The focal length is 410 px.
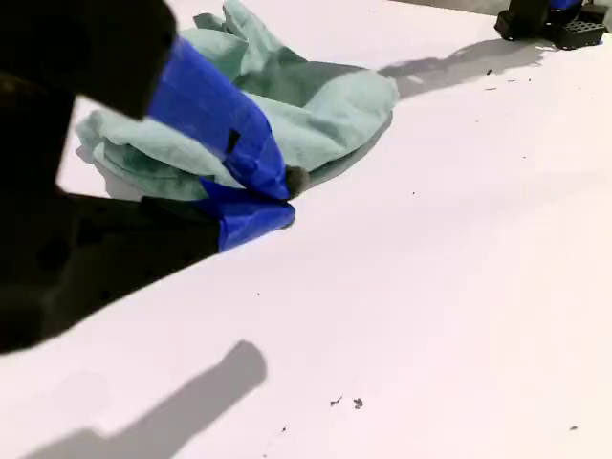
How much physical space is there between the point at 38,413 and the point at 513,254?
0.593 feet

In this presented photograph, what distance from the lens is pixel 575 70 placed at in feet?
1.18

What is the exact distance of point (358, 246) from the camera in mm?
182

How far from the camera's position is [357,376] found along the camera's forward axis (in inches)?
5.32

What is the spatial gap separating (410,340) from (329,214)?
7.8 centimetres

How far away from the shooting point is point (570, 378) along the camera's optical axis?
0.14 m

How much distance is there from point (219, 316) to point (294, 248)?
0.04m

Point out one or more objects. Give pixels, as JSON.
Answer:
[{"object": "tshirt", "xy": [331, 105]}]

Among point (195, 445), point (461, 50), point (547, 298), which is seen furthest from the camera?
point (461, 50)

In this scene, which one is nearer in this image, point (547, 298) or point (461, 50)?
point (547, 298)

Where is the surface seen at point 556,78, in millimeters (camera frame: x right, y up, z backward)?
(186, 128, -343)

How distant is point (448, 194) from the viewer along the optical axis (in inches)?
8.43

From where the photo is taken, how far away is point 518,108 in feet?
0.97

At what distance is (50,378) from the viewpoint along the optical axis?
131mm

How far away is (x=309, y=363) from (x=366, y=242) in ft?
0.22

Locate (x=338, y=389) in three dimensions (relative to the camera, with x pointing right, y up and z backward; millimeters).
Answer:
(4, -59, -132)

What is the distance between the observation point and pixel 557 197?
0.708 feet

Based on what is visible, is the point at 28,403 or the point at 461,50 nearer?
the point at 28,403
